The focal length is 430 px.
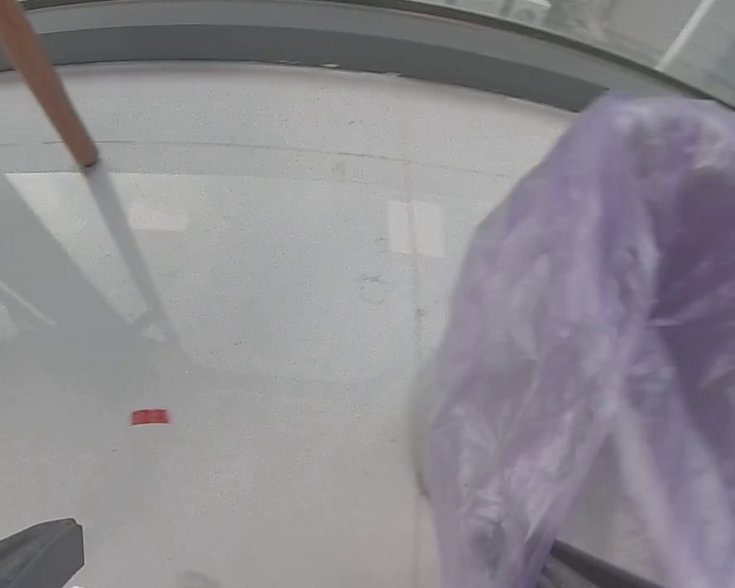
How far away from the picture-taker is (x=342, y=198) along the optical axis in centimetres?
41.2

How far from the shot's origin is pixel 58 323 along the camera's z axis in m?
0.30

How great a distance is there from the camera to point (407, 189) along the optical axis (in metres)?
0.43

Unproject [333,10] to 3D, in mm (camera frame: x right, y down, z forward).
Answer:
(-26, -339, 467)

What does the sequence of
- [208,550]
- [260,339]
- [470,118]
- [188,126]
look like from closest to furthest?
[208,550]
[260,339]
[188,126]
[470,118]

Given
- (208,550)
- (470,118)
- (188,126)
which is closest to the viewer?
(208,550)

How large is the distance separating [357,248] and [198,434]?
21.1cm

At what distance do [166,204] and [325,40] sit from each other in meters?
0.27

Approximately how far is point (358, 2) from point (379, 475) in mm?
527

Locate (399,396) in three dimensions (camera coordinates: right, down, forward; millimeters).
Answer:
(27, 81, 342)

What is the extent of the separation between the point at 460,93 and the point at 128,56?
411mm

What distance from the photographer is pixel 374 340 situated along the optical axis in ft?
1.17

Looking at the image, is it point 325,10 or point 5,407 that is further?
point 325,10

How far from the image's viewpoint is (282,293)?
0.36m

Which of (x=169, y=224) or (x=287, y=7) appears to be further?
(x=287, y=7)

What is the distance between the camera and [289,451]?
1.002ft

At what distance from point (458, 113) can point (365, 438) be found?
0.38m

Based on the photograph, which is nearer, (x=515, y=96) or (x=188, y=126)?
(x=188, y=126)

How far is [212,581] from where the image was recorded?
253mm

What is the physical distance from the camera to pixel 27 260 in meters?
0.32

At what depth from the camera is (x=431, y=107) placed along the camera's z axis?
1.619 feet

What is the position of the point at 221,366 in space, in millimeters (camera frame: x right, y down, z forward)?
(-112, 57, 320)

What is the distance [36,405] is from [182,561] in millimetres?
171
